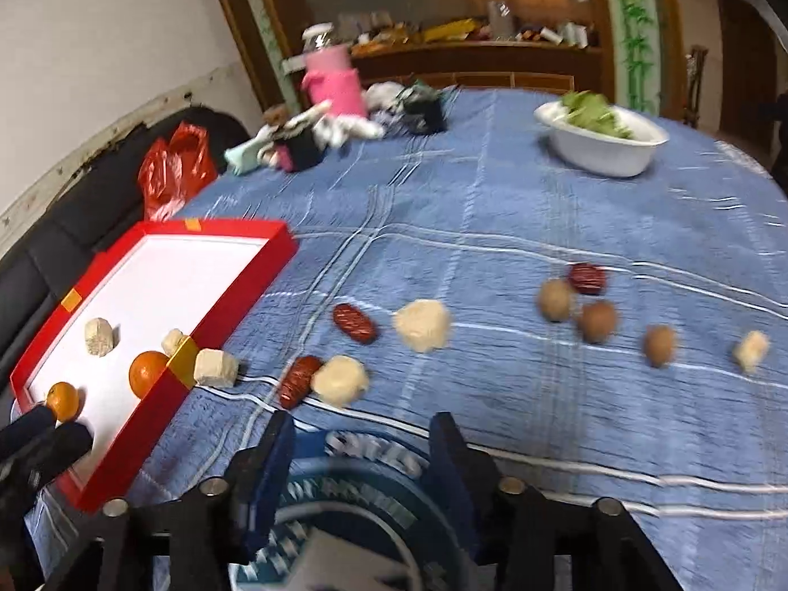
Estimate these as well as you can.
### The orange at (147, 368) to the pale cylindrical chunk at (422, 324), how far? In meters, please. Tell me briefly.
0.167 metres

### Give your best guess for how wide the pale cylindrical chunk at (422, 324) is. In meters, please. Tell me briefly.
Just about 0.029 metres.

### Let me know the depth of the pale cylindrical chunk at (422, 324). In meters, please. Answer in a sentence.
I'd say 0.180 metres.

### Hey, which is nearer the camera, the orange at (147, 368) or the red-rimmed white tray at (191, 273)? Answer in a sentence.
It's the orange.

